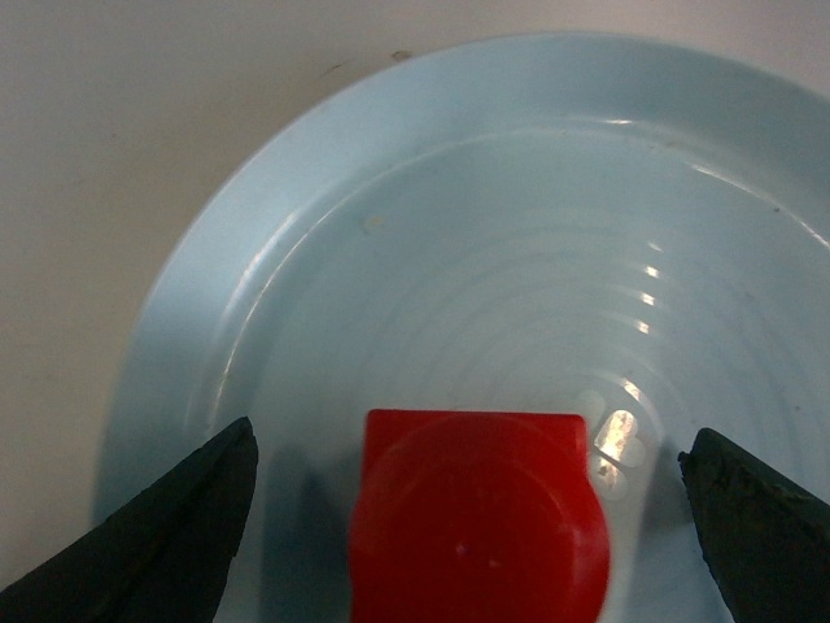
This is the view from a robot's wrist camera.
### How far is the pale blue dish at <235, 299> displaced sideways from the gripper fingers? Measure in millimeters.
52 to the left

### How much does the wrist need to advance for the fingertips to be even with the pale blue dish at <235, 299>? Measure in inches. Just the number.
1.0

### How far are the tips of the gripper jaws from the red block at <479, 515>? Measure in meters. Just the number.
0.036

